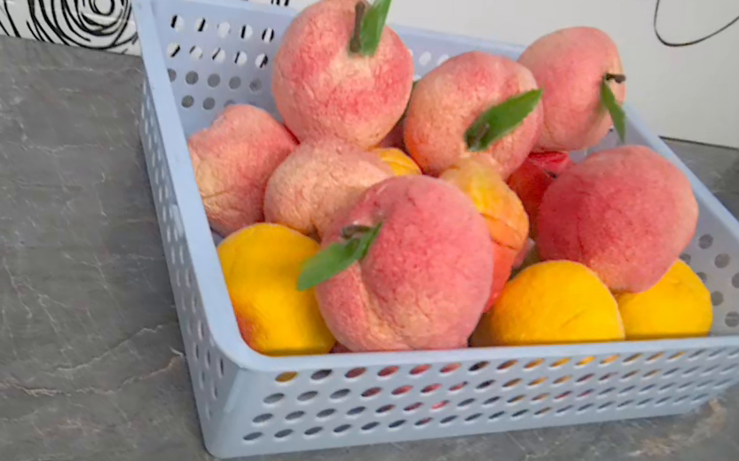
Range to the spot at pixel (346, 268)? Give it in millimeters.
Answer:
229
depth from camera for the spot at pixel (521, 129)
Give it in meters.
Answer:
0.359
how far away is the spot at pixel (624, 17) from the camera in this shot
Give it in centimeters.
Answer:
67.5
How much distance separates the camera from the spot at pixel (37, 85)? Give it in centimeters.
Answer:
38.9
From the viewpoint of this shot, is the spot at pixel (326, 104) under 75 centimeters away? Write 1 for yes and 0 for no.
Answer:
1
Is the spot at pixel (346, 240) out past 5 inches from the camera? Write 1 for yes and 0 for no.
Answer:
1
